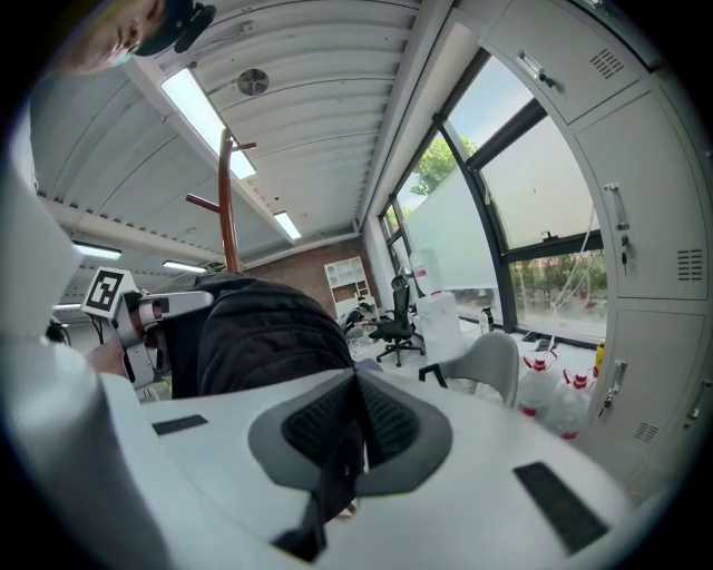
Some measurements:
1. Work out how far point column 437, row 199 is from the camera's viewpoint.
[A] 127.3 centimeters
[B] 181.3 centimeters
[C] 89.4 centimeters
[B] 181.3 centimeters
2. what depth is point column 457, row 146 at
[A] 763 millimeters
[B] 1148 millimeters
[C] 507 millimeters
[B] 1148 millimeters
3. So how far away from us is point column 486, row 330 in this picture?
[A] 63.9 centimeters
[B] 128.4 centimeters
[B] 128.4 centimeters
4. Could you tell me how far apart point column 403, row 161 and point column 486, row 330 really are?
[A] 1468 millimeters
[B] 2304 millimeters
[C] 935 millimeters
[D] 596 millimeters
[B] 2304 millimeters
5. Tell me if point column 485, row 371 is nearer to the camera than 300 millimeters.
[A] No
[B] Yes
[A] No
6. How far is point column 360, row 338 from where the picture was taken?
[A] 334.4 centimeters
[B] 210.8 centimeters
[A] 334.4 centimeters
